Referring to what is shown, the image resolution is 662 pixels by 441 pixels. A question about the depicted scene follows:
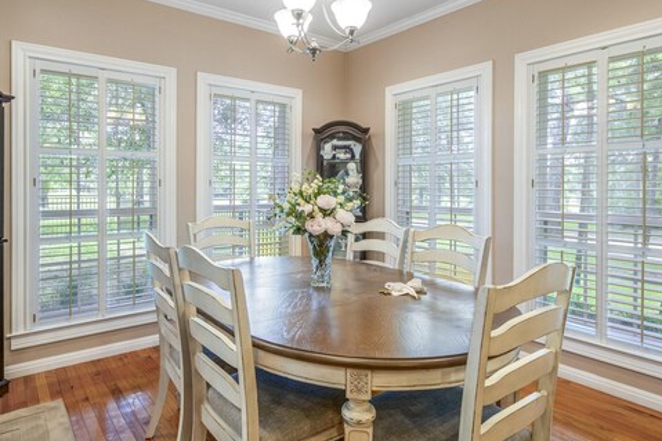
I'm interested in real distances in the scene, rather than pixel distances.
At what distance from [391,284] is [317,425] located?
75 cm

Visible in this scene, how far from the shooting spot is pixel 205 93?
3.53m

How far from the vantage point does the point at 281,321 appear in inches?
62.9

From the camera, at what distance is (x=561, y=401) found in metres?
2.72

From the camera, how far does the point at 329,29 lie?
4.06 metres

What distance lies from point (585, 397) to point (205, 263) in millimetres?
2555

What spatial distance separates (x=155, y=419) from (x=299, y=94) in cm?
301

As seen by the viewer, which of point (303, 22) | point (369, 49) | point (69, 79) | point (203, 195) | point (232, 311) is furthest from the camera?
point (369, 49)

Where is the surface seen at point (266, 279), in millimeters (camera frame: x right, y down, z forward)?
(-341, 305, 2251)

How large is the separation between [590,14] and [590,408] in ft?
7.88

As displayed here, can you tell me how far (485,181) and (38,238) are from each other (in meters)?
3.24

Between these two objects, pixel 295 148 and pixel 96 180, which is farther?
pixel 295 148

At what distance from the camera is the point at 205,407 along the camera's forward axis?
167cm

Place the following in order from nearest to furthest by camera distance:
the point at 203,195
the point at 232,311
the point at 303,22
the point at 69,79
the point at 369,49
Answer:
the point at 232,311 < the point at 303,22 < the point at 69,79 < the point at 203,195 < the point at 369,49

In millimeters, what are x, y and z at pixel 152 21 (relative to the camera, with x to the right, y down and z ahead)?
(-1396, -1556, 3241)

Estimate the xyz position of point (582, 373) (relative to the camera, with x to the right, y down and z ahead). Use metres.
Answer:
(1.61, 0.98, 2.93)

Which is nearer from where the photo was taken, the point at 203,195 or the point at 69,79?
the point at 69,79

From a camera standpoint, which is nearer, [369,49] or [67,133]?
[67,133]

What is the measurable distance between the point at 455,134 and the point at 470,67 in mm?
536

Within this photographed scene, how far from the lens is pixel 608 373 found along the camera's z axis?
2.82 meters

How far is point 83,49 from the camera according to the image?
2.93 m

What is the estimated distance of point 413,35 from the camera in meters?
3.84

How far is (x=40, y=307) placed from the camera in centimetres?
289
